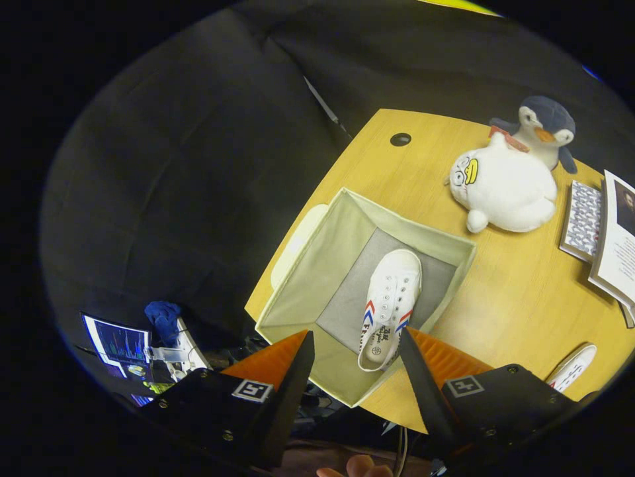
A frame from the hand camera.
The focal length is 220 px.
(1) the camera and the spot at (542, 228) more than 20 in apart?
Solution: no
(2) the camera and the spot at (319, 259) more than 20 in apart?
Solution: no
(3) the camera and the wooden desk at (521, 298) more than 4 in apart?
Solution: yes
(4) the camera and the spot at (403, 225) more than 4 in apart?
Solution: yes
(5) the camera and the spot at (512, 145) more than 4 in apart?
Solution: yes
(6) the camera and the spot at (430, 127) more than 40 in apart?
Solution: no
